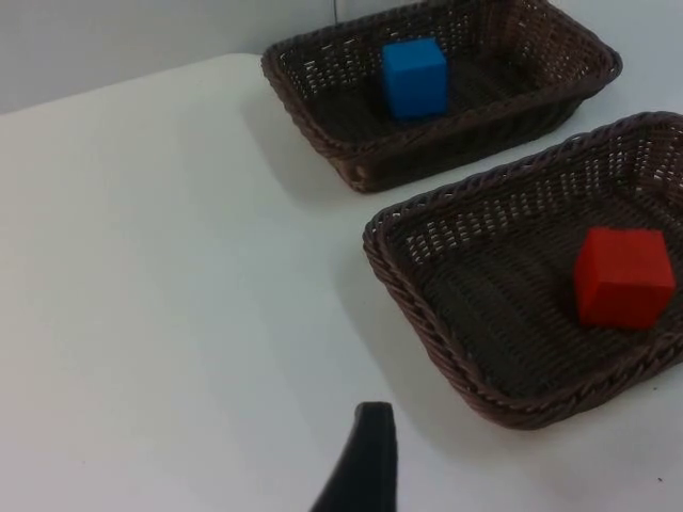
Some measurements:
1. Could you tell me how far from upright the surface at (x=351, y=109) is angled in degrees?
~90°.
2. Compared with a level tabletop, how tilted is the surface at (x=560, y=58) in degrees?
~67°.
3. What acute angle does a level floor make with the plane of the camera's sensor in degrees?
~42°.
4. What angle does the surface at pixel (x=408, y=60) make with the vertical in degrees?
~89°.
